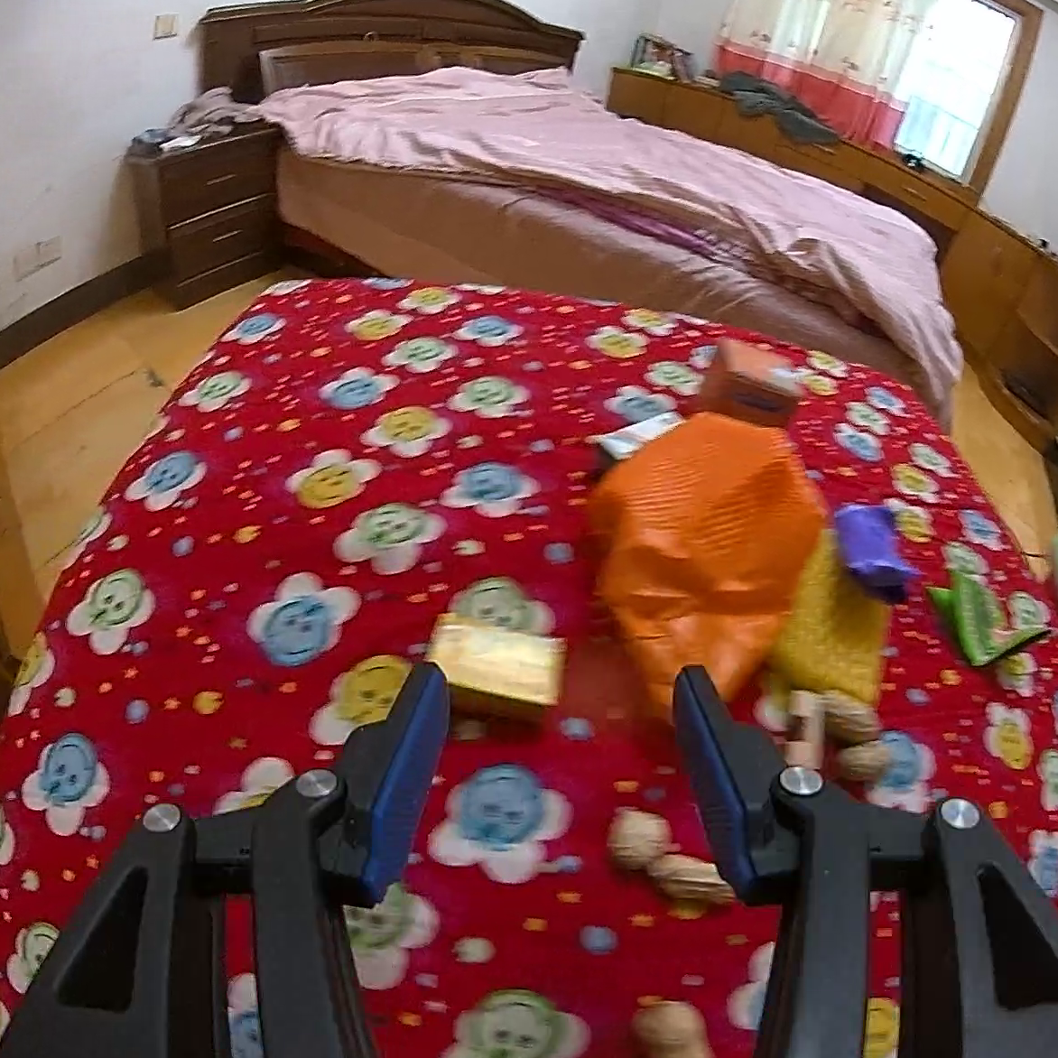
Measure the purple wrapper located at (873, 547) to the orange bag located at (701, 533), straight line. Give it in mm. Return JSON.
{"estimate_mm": 90}
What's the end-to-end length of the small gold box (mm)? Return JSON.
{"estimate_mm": 44}
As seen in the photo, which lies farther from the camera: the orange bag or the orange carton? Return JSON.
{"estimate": "orange carton"}
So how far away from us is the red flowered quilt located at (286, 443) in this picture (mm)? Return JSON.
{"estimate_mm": 244}
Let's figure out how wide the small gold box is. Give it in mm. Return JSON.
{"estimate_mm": 28}
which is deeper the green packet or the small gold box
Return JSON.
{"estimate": "green packet"}
